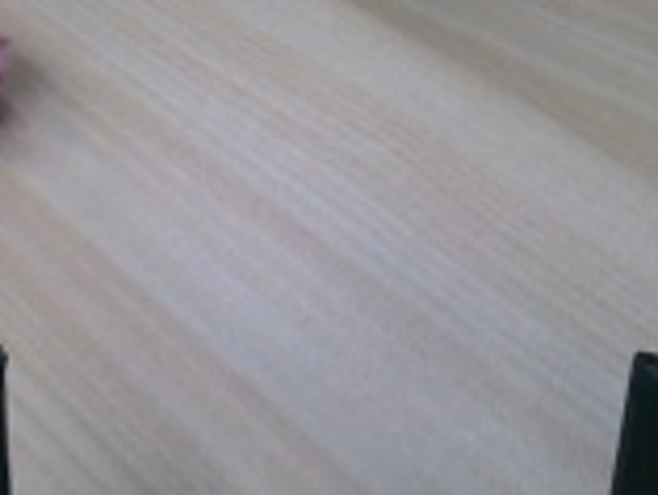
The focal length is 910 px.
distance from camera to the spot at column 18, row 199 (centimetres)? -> 16.8
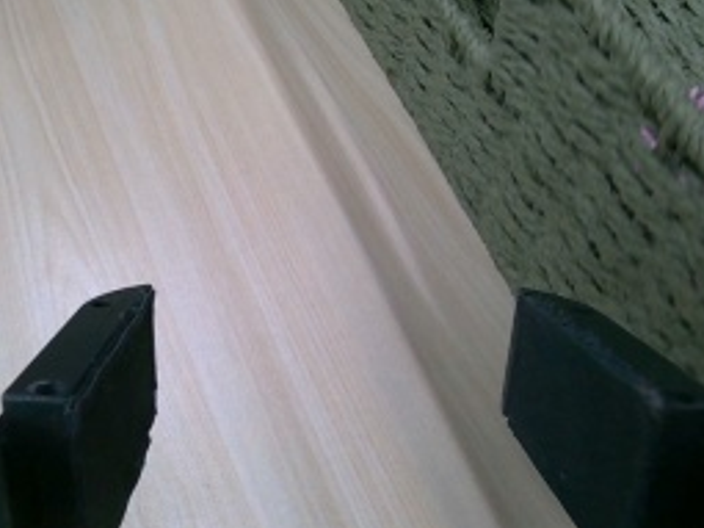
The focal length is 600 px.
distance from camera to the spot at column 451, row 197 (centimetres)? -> 24.9
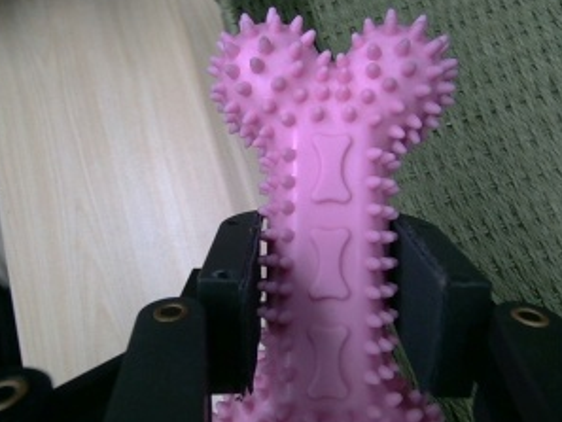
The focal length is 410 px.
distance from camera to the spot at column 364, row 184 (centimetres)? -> 7.7
